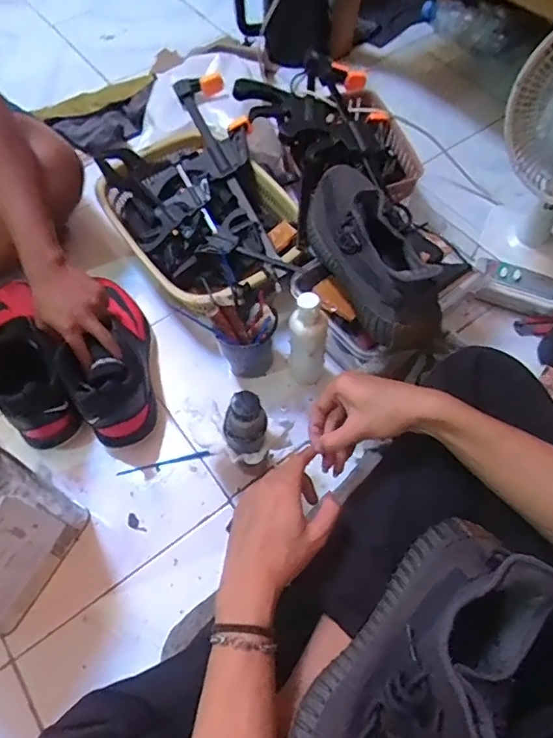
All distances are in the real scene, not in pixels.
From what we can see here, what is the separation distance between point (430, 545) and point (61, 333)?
0.51 metres

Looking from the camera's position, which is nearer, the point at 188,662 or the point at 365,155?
the point at 188,662

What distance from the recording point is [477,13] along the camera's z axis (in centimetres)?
101.9

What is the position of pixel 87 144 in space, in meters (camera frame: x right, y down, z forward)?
(-0.353, -0.419, 0.964)

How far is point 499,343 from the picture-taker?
80.9 cm

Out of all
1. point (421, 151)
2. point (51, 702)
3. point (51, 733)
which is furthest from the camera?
point (421, 151)

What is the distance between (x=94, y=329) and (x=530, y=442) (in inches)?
20.69

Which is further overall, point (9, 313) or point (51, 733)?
point (9, 313)

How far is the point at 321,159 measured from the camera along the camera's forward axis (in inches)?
32.85

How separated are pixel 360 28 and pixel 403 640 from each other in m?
1.18

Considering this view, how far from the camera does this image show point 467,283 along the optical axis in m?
0.72

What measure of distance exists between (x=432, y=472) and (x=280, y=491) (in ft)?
0.54

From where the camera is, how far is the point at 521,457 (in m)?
0.45

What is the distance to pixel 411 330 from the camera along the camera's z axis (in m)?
0.61

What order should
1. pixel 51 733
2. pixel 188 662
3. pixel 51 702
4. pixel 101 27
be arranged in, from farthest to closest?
1. pixel 101 27
2. pixel 51 702
3. pixel 188 662
4. pixel 51 733

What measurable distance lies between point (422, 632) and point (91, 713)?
0.985ft

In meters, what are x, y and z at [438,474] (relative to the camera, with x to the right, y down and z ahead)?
(0.163, 0.106, 0.518)

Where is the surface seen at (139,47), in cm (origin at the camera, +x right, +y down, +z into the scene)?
(-30.1, -70.8, 113.5)

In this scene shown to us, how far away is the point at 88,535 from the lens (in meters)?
0.65

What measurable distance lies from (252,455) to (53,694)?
13.32 inches

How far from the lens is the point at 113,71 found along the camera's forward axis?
1.10 meters

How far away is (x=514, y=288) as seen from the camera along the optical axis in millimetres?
756

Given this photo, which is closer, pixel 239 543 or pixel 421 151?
pixel 239 543
